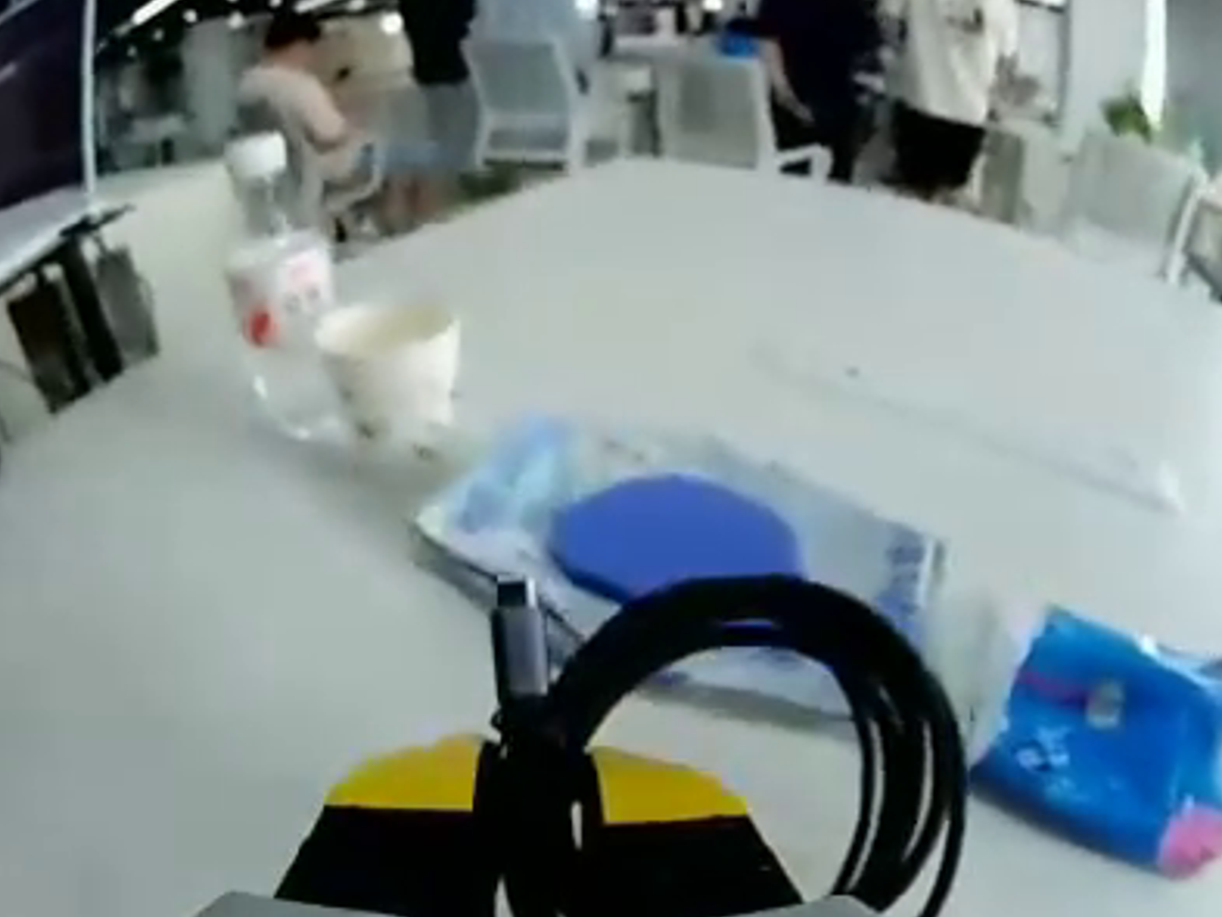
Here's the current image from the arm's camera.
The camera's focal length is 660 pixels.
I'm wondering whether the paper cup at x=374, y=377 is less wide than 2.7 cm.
No.
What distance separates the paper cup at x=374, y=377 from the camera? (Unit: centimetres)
28.8
